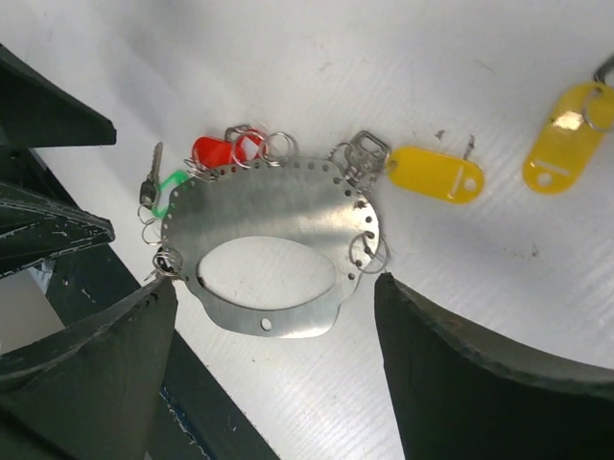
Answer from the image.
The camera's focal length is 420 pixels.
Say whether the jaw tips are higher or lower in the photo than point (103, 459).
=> The jaw tips are higher in the photo.
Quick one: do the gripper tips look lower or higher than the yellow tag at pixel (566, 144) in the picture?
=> In the picture, the gripper tips appear lower than the yellow tag at pixel (566, 144).
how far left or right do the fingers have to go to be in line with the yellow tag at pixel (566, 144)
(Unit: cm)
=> Best guess: 12.5 centimetres to the right.
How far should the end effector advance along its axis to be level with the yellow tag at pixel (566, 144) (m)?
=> Estimated 0.061 metres.
